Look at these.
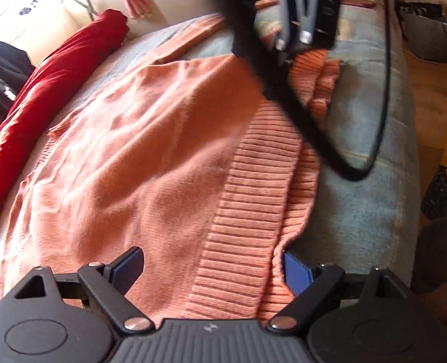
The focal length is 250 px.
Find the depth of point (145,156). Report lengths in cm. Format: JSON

{"estimate_cm": 23.9}

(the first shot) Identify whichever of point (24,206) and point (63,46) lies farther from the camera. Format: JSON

{"estimate": "point (63,46)"}

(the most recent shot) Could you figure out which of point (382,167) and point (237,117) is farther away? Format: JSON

{"estimate": "point (237,117)"}

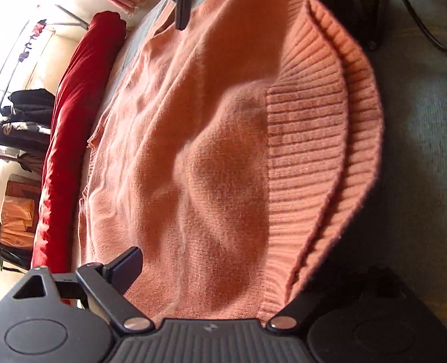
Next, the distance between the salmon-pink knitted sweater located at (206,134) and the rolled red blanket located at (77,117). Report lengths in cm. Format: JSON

{"estimate_cm": 61.9}

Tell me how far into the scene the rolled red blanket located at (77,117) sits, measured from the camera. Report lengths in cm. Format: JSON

{"estimate_cm": 61.2}

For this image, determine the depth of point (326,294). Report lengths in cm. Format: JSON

{"estimate_cm": 7.4}

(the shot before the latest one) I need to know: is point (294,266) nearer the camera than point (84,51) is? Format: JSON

{"estimate": true}

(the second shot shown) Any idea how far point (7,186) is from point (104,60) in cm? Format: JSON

{"estimate_cm": 132.3}

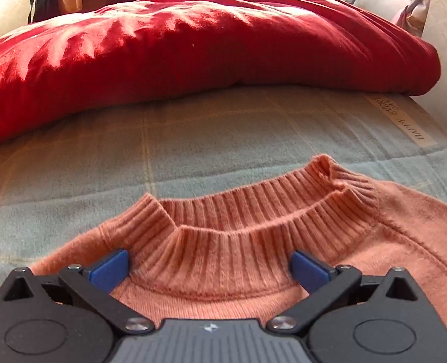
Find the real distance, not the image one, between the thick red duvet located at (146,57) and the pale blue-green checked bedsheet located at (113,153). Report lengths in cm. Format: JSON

{"estimate_cm": 11.2}

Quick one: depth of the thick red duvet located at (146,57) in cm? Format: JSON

{"estimate_cm": 23.4}

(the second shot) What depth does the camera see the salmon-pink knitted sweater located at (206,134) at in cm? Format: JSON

{"estimate_cm": 17.3}

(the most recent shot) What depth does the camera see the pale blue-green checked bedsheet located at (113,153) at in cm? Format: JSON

{"estimate_cm": 21.3}

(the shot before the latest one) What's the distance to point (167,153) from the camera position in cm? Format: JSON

{"estimate_cm": 20.8}

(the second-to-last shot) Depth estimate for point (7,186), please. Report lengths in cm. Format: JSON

{"estimate_cm": 124.0}

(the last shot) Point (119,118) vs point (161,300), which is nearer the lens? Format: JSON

{"estimate": "point (161,300)"}

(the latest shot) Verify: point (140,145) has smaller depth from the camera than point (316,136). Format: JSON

{"estimate": true}

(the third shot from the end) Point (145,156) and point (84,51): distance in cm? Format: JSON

{"estimate_cm": 67.0}

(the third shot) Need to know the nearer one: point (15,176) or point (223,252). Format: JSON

{"estimate": "point (223,252)"}

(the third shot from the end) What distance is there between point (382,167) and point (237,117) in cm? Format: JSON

{"estimate_cm": 14.5}

